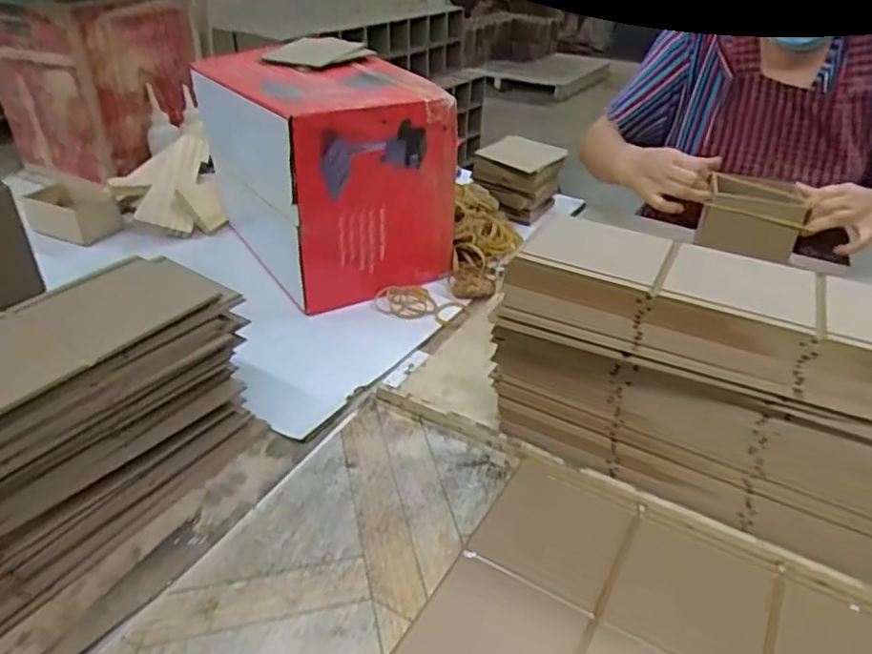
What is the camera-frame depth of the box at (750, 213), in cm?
86.6
